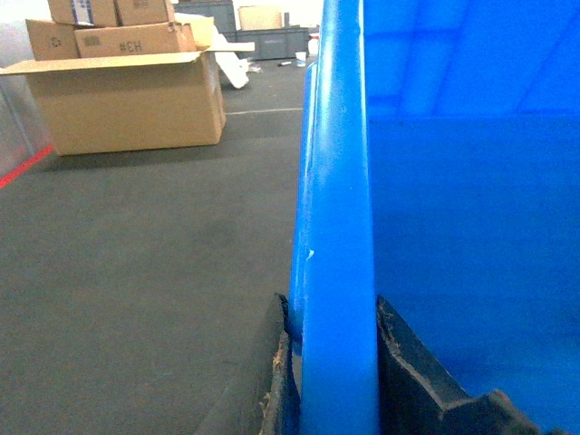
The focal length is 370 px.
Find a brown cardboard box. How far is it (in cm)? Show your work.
Position in the image: (53, 41)
Opposite edges: (30, 40), (74, 38)
Size in pixels = sqrt((74 - 30)^2 + (40 - 38)^2) = 44 px
True size: about 11.6 cm
Distance = focal length * true size / size in pixels = 370 * 11.6 / 44 = 97.5 cm
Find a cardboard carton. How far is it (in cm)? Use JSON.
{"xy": [100, 17], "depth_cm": 94.2}
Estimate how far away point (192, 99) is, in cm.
99.6
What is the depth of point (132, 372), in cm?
40.4
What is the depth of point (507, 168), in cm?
27.2
